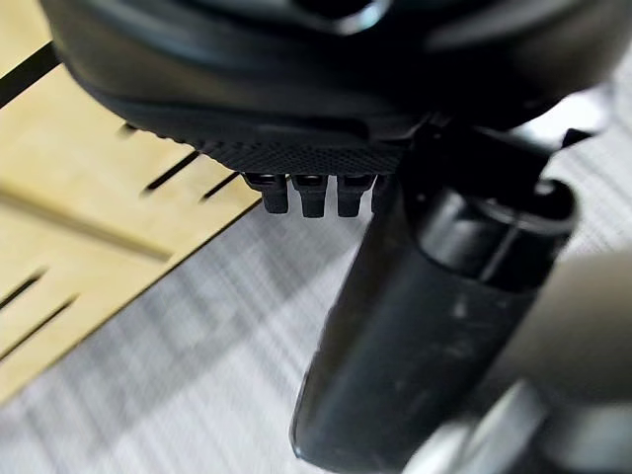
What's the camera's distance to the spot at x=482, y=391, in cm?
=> 8.7
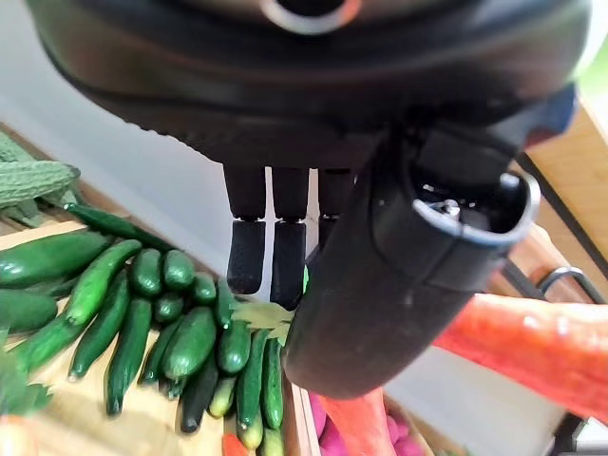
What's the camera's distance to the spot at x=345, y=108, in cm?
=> 5.3
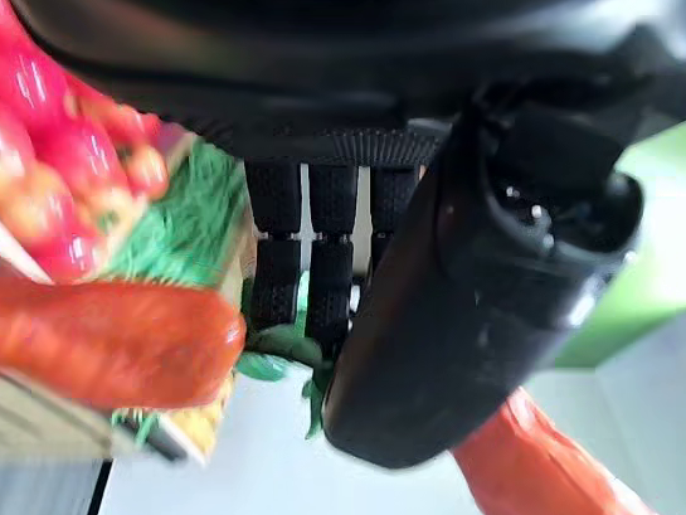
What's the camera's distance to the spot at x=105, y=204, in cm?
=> 38.8
